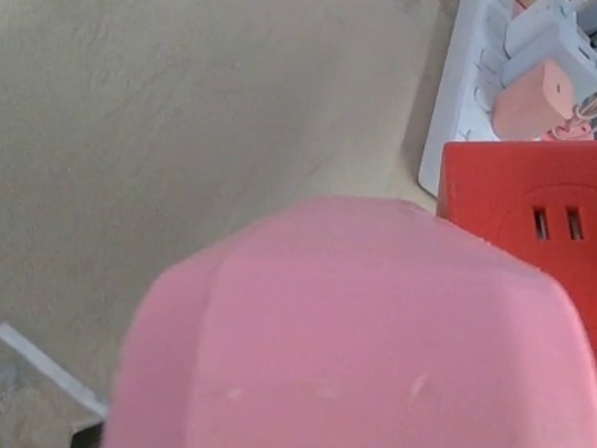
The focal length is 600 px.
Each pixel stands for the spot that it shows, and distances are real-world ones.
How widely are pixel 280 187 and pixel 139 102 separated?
7.9 centimetres

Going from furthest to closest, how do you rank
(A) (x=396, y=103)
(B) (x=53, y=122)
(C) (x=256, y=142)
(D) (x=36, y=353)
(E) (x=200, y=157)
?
(A) (x=396, y=103)
(C) (x=256, y=142)
(E) (x=200, y=157)
(B) (x=53, y=122)
(D) (x=36, y=353)

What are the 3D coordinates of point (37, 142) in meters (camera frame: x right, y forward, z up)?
(-0.104, 0.251, 0.032)

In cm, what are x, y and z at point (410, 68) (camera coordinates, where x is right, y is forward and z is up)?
(7.7, 41.5, 10.7)

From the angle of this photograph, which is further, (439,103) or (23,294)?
(439,103)

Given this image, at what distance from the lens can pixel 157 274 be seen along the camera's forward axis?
25.7cm

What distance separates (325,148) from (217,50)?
0.077 m

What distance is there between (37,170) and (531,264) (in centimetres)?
20.4

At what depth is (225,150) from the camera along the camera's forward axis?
0.302 meters

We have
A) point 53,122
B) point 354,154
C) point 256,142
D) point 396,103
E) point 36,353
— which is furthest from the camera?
point 396,103

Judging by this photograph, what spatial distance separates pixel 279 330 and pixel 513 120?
36.1 cm

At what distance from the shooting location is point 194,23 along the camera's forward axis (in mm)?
323

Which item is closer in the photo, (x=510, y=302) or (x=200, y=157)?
(x=510, y=302)

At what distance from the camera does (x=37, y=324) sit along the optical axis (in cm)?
22.4

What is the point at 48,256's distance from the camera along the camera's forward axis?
236 millimetres

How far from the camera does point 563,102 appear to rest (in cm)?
36.8

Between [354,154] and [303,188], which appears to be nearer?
[303,188]

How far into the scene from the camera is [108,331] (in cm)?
23.7

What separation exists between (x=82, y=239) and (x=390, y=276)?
0.207m

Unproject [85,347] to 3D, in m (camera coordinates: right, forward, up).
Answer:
(-0.080, 0.230, -0.046)

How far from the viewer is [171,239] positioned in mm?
267

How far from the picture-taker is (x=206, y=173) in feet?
0.953

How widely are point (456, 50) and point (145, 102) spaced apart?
0.241 m
